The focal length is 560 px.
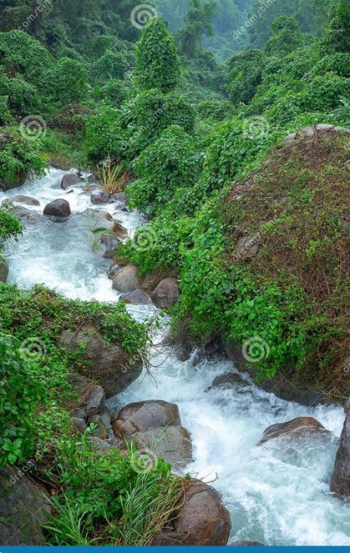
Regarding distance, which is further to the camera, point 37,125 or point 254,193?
point 37,125

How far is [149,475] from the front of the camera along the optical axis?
5.49 meters

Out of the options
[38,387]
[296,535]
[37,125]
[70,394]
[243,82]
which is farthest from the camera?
[243,82]

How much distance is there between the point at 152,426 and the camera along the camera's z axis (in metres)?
7.29

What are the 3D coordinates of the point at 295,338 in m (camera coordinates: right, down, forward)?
(1.57, 0.81, 7.37)

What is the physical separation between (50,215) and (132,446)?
9347mm

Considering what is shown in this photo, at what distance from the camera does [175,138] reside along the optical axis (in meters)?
13.8

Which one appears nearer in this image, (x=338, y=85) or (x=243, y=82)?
(x=338, y=85)

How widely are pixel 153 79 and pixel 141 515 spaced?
1482 centimetres

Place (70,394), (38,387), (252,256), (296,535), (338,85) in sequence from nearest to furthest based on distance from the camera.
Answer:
(38,387), (296,535), (70,394), (252,256), (338,85)

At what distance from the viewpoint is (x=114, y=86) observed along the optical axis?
2354cm

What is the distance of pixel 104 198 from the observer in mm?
15644

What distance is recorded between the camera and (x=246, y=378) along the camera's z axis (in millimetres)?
8286

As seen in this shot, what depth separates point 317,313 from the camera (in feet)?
25.0

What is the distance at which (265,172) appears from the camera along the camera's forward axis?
9.85m

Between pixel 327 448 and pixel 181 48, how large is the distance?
43509 millimetres

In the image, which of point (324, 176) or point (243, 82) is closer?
point (324, 176)

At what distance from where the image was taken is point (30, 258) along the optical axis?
39.6 feet

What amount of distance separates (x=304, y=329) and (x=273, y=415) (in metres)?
1.27

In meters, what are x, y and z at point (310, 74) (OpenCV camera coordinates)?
(4.30, -6.43, 17.77)

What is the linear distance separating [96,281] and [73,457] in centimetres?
624

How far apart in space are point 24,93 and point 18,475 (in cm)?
1864

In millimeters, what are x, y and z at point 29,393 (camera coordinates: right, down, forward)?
(-1227, 986, 4770)
